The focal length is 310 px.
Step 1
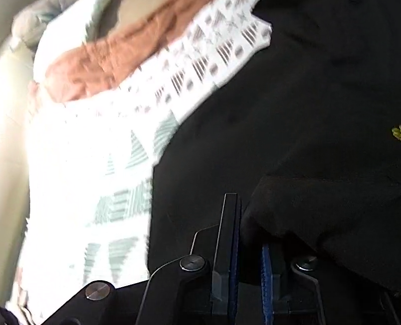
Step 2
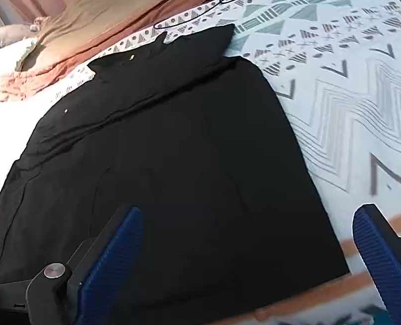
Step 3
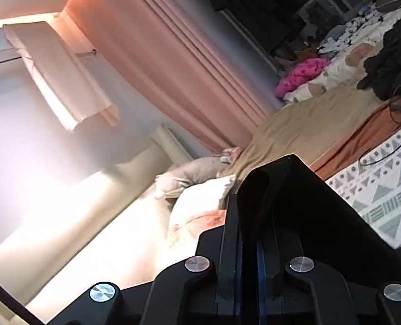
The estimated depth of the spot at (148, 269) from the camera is 159 cm.
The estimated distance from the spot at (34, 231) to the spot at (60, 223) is 16 cm.
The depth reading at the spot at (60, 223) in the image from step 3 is 147 cm.
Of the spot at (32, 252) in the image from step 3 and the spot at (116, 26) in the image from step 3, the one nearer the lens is the spot at (32, 252) in the image from step 3.
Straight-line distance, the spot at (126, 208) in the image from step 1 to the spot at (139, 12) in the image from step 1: 56 cm.
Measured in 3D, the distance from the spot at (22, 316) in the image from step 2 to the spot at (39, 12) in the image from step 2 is 211 cm.
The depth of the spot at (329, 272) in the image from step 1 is 8 cm.
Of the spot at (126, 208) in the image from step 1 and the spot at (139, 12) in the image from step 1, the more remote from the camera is the spot at (139, 12) in the image from step 1.
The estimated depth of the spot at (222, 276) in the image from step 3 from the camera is 8 cm.
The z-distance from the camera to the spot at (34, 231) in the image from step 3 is 135 cm.
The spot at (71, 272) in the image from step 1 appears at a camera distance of 55 cm.
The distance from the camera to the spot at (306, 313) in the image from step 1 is 7 cm.
